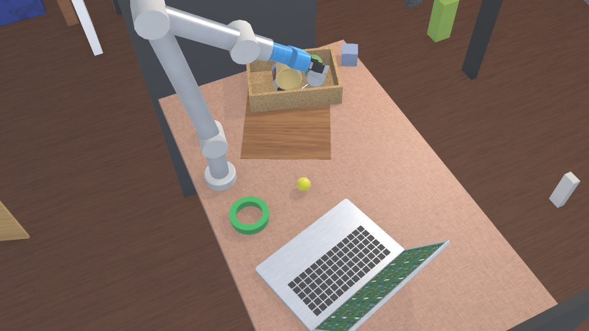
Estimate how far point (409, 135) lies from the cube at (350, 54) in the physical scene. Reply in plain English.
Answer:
About 0.37 m.
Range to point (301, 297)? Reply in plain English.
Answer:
About 1.31 m from the camera.
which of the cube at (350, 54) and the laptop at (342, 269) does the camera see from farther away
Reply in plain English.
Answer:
The cube is more distant.
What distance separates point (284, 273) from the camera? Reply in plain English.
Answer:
I'd say 1.35 m.
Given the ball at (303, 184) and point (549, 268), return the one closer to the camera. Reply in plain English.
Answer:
The ball at (303, 184) is closer to the camera.
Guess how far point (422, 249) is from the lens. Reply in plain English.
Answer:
Depth: 1.27 m.
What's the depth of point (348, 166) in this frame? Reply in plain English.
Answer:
Depth: 1.57 m.
